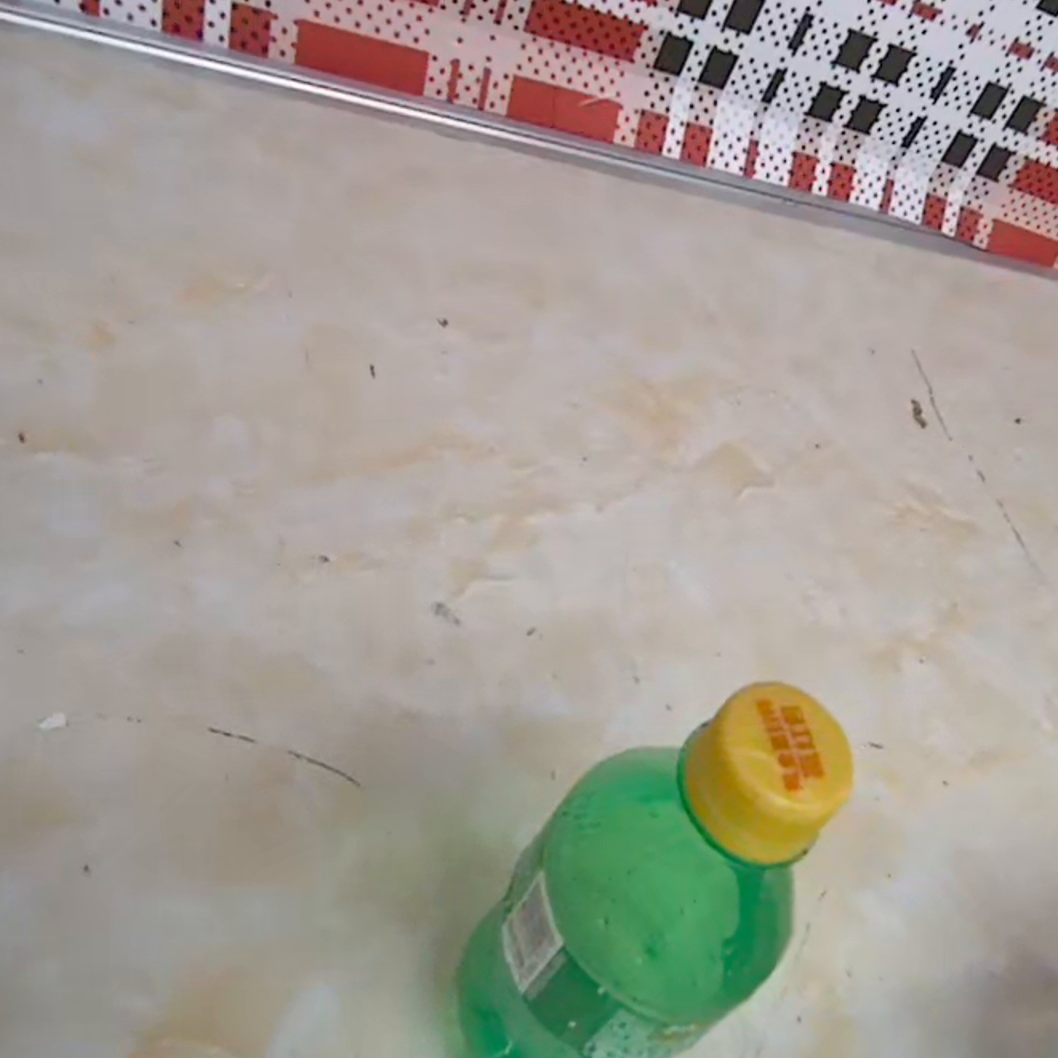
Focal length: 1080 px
Question: Could you tell me the width of the yellow-orange cap at [775, 767] in cm?
Answer: 2.8 cm

Question: What depth does the camera see the yellow-orange cap at [775, 767] at in cm?
Answer: 20.4 cm

